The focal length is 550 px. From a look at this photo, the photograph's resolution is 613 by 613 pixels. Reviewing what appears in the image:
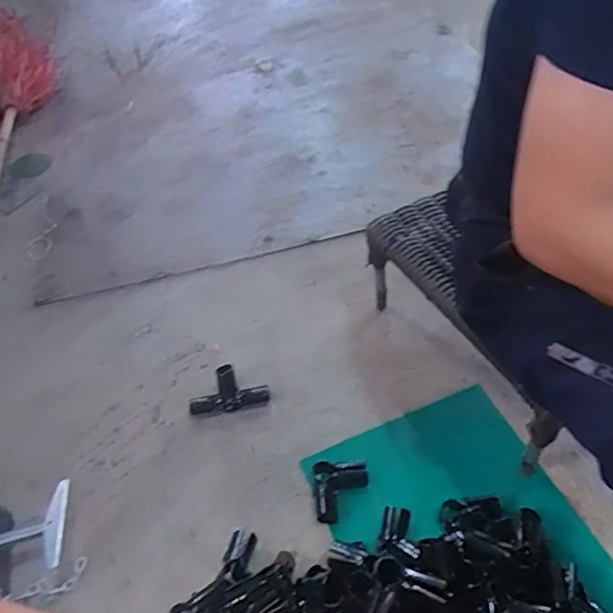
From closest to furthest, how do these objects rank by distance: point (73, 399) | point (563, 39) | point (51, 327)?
point (563, 39), point (73, 399), point (51, 327)

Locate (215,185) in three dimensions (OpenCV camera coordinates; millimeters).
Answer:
(-214, -284, 1280)

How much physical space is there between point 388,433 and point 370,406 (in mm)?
51

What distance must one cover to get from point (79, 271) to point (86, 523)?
54.4 centimetres

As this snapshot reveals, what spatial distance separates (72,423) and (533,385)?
2.348ft

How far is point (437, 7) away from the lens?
168.7 cm

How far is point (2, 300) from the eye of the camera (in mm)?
1092

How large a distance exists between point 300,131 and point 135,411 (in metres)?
0.84

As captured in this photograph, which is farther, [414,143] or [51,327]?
[414,143]

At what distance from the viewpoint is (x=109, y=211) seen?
4.053 ft

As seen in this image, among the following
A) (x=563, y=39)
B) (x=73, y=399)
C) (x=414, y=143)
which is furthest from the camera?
(x=414, y=143)

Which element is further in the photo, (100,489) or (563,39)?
(100,489)

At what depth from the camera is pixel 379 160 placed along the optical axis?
130.0cm

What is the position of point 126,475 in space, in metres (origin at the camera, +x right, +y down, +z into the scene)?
(-0.278, 0.260, 0.845)

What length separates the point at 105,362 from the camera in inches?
39.32

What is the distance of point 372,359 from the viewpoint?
0.94m

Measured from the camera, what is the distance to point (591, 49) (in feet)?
1.52

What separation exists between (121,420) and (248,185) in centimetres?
60.9

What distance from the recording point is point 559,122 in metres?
0.46

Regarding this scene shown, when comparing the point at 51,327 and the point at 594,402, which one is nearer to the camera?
the point at 594,402

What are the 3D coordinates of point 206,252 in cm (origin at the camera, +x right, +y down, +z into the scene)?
(-20.6, -11.0, 112.0)

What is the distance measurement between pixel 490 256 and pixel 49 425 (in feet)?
2.45

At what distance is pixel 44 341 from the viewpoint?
1040 millimetres
